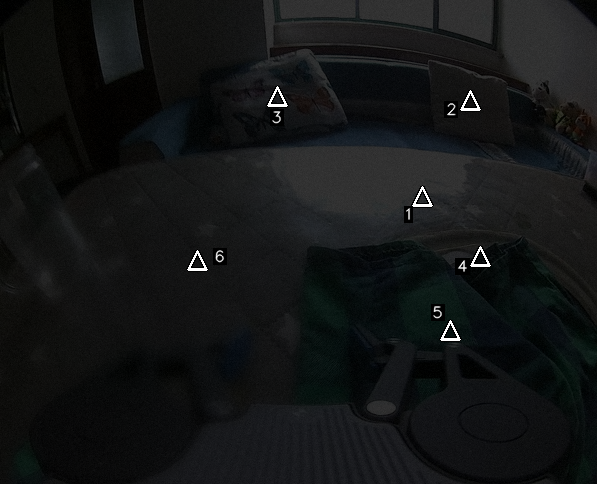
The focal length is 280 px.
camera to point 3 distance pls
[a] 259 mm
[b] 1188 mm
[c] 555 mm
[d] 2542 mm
[b]
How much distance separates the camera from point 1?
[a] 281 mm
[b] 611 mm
[a]
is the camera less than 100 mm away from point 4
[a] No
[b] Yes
[a]
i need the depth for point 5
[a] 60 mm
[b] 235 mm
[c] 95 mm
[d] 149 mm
[d]
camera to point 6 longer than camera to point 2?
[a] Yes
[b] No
[b]
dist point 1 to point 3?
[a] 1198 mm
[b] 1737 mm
[a]
